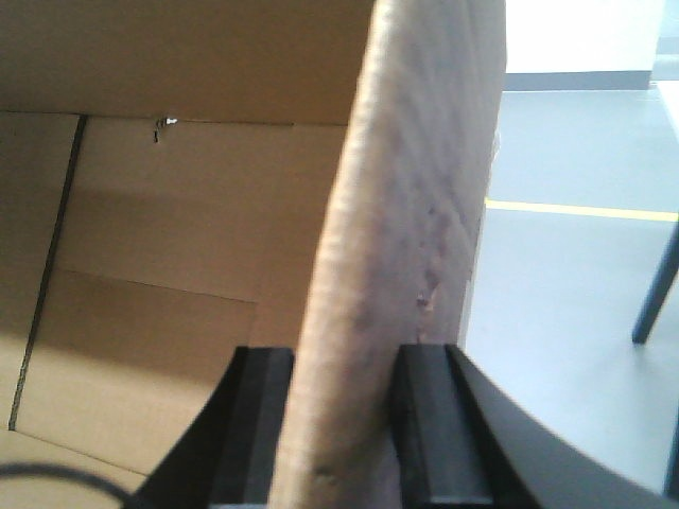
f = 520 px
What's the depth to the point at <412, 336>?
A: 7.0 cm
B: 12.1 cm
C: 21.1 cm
B
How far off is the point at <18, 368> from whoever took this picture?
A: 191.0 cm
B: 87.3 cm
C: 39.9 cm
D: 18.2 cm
C
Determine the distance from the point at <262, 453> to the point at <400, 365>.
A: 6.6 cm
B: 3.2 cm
B
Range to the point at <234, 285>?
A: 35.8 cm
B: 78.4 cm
A
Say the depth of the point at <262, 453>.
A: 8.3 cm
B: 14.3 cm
A
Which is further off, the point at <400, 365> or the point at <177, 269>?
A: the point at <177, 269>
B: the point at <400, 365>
A
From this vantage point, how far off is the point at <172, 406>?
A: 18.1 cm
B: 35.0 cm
B
